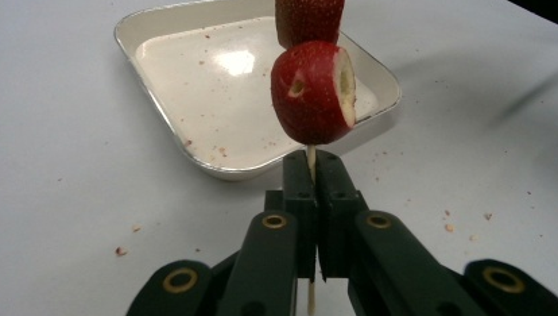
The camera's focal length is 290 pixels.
Prompt: Give a pixel on the skewer, and its distance along the optical axis in millimetres. (Use 'missing' if it's out of view.)
Response: (310, 158), 94 mm

